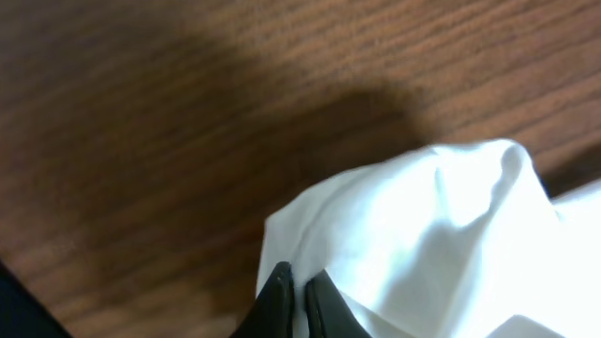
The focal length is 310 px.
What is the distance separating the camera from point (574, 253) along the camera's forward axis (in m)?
0.114

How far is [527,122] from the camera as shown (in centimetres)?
11.9

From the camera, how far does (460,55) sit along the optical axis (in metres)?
0.117

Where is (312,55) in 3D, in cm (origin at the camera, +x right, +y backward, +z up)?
(0.4, -11.3, 4.1)

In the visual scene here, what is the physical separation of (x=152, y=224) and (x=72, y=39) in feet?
0.231

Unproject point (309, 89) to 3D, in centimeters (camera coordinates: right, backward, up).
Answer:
(0.3, -11.3, 2.9)

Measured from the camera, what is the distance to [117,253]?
0.365ft

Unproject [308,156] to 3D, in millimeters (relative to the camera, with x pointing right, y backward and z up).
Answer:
(3, -114, 4)

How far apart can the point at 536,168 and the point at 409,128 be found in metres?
0.053

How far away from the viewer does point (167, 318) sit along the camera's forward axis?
113 millimetres

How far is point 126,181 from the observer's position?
110mm

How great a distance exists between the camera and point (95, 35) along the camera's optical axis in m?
0.108

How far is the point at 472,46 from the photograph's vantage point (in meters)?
0.117

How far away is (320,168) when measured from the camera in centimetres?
11.5

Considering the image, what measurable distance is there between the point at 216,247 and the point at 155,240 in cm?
2.2

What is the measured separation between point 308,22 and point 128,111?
72 mm

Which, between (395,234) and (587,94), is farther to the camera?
(587,94)

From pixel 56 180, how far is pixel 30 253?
0.028m

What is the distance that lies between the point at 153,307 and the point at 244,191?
5.4cm
